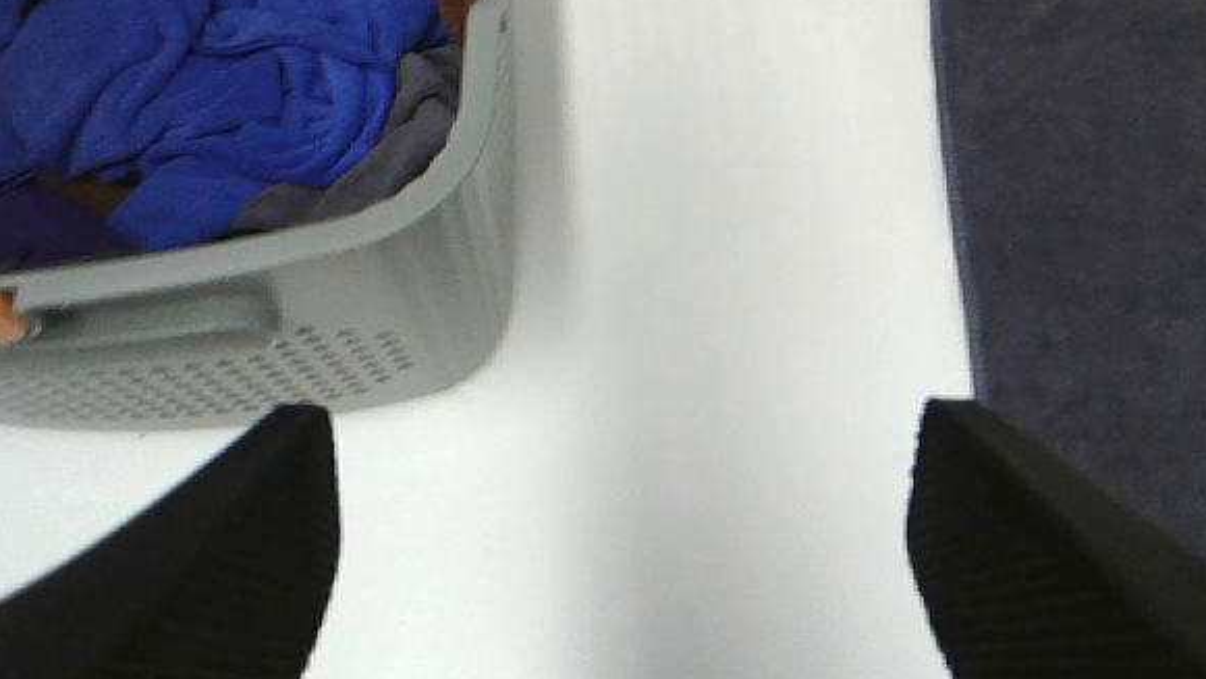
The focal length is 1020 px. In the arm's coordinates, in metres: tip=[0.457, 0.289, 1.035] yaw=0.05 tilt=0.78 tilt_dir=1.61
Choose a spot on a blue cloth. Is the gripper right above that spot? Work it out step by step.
Blue cloth: pixel (158, 34)
Spot straight below the gripper: (594, 607)
Gap right in the picture ≈ -0.188 m
Gap up in the picture ≈ 0.223 m
Picture right, in the arm's axes = (cos(yaw), sin(yaw)) = (cos(0.05), sin(0.05)) = (0.999, 0.050)
Picture up, in the arm's axes = (-sin(yaw), cos(yaw)) = (-0.050, 0.999)
Move = gap right × picture right + gap up × picture up = -0.188 × (0.999, 0.050) + 0.223 × (-0.050, 0.999) = (-0.199, 0.213) m
New position = tip + move = (0.457, 0.289) + (-0.199, 0.213) = (0.258, 0.502) m
Length of the move = √((-0.199)² + 0.213²) = 0.291 m
Lined up (within 0.02 m)? 0.291 ≥ 0.02, so no
